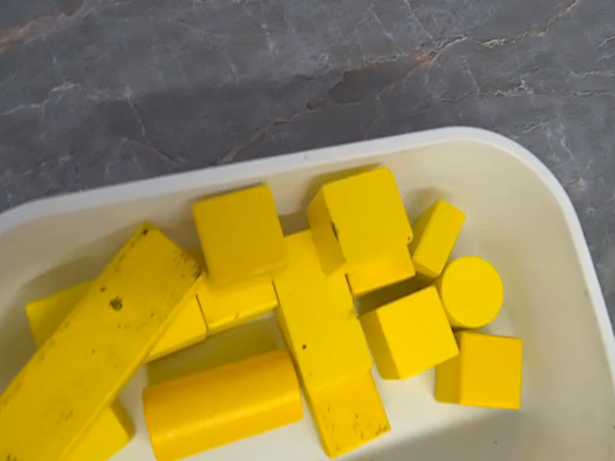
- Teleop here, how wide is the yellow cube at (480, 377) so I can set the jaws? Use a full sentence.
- To grasp the yellow cube at (480, 377), the gripper must open about 3.5 centimetres.
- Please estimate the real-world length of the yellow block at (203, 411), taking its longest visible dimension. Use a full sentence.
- Tip to tip, the yellow block at (203, 411) measures about 5.9 centimetres.
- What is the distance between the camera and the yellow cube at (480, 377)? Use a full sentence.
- In camera coordinates, the yellow cube at (480, 377) has a depth of 26.2 centimetres.
